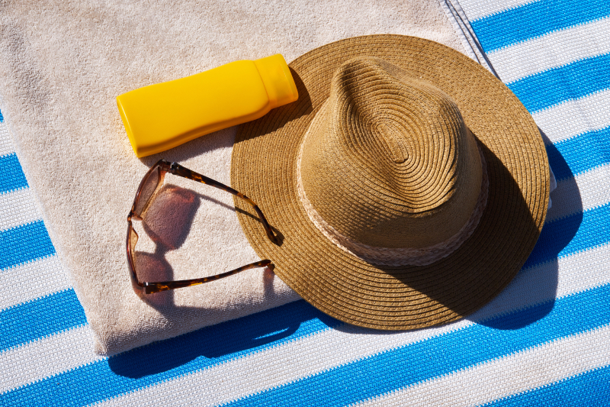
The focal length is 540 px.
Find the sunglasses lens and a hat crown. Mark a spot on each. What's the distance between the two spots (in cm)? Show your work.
Sunglasses lens: pixel (147, 191), depth ≈ 57.3 cm
Hat crown: pixel (390, 159), depth ≈ 50.2 cm
Gap across the image ≈ 24.9 cm
Depth gap = 57.3 − 50.2 = 7.1 cm
Distance = √(gap across the image² + depth gap²) = √(24.9² + 7.1²) = 25.9 cm
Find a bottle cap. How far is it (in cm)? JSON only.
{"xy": [277, 80], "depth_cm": 59.1}
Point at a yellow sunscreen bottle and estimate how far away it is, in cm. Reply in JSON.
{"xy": [203, 102], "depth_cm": 58.6}
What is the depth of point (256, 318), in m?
0.62
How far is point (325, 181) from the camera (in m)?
0.51
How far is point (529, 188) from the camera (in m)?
0.58
